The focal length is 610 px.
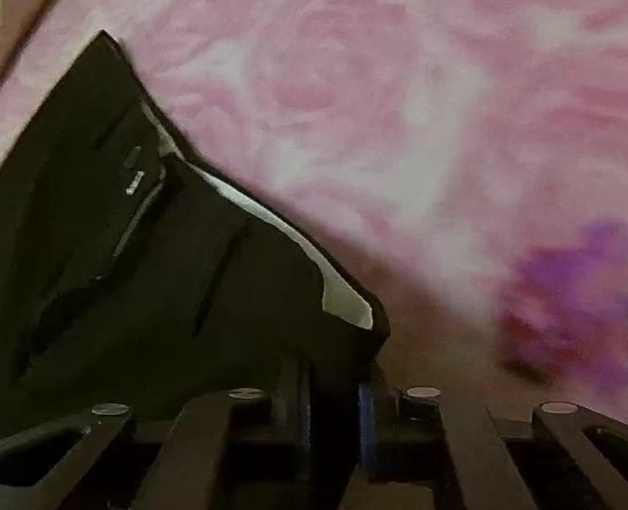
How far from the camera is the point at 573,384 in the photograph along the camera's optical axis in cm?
18.7

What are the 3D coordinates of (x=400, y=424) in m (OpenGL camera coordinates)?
(0.014, -0.027, -0.096)

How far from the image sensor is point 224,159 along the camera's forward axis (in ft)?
1.072

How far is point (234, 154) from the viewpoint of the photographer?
1.059ft

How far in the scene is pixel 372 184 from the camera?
10.28 inches

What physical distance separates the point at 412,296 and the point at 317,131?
100 mm

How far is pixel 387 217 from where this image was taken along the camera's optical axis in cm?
25.2

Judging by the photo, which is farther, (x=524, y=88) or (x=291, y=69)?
(x=291, y=69)

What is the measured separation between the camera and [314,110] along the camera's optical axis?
297 millimetres

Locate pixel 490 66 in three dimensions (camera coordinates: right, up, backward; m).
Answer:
(0.074, 0.078, -0.242)

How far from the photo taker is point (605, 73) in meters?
0.209

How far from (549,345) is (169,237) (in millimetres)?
201

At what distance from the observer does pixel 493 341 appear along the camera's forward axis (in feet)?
0.685

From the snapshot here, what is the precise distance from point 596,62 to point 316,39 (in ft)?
0.503

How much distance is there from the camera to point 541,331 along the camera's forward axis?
199 mm

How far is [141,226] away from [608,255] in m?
0.243

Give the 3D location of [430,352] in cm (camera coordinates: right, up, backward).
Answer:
(4.3, -3.6, -22.3)

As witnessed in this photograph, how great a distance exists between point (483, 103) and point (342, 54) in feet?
0.291

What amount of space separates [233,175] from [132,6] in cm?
24.9

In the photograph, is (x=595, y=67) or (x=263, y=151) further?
(x=263, y=151)

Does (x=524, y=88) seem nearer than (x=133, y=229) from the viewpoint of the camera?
Yes
